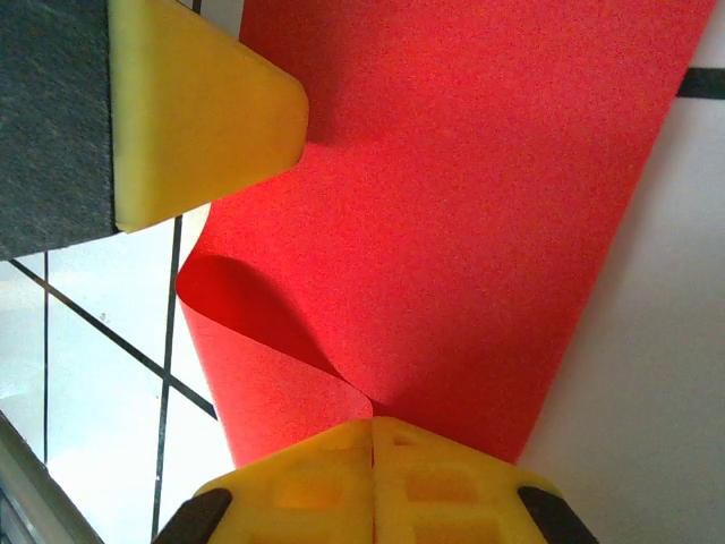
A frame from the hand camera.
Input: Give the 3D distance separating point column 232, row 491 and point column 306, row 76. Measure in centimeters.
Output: 8.2 cm
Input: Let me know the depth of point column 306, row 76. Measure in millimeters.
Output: 97 mm
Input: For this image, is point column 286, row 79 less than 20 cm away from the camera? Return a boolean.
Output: True
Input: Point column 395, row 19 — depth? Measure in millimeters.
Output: 84 mm
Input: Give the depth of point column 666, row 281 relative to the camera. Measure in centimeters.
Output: 6.6 cm
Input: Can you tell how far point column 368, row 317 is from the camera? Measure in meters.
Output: 0.096 m
